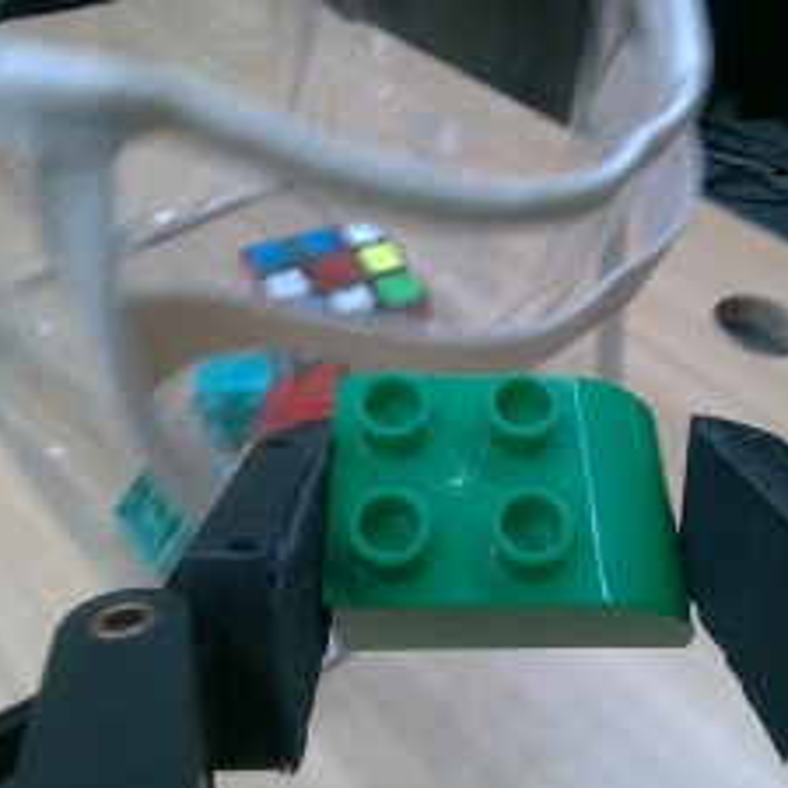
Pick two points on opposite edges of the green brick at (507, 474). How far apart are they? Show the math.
Actual size ≈ 3.2 cm
Edges: (506, 378), (509, 644)
Apparent size = √((509 - 506)² + (644 - 378)²) = 266 px
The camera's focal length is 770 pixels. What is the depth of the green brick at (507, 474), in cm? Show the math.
Distance = focal length × actual size / apparent size = 770 × 3.2 / 266 = 9.3 cm
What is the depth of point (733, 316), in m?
0.41
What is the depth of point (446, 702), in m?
0.24
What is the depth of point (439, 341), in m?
0.14
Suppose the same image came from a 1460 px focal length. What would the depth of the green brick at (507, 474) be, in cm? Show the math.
Distance = focal length × actual size / apparent size = 1460 × 3.2 / 266 = 17.6 cm
